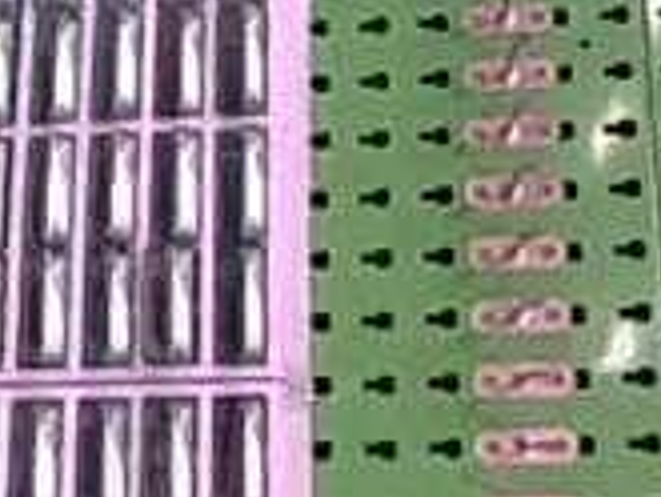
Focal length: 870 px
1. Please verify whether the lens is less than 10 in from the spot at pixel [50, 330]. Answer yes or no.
no
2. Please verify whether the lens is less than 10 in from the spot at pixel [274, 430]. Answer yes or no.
no
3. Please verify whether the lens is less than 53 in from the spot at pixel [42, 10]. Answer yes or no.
yes
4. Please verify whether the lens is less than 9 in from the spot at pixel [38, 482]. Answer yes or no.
no
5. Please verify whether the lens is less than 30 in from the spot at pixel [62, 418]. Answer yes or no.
yes
